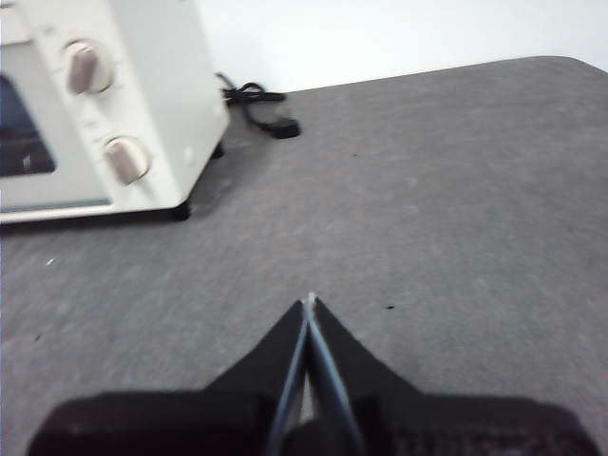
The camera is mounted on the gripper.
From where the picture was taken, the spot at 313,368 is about 10.9 centimeters away.
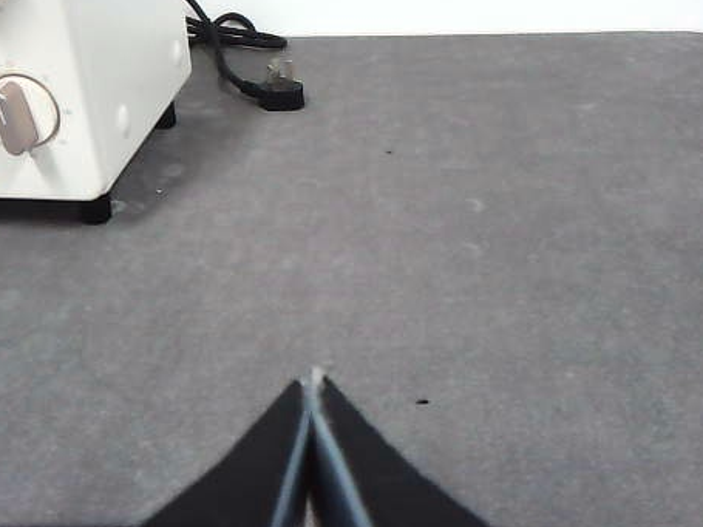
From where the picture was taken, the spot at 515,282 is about 36.7 centimeters away.
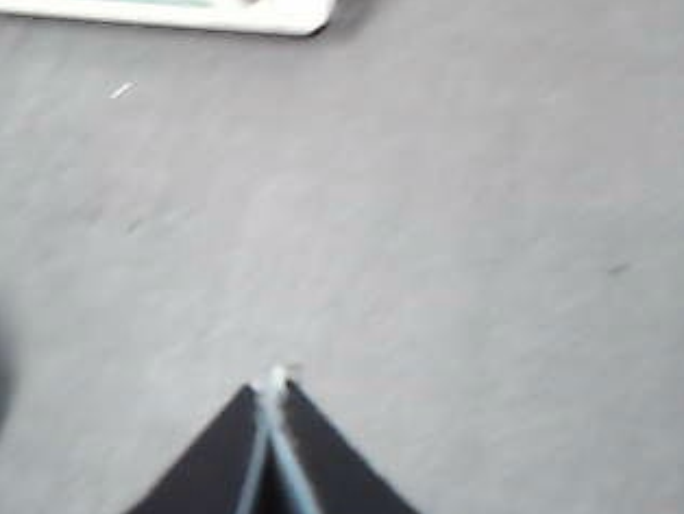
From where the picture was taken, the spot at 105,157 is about 55.1 centimeters away.
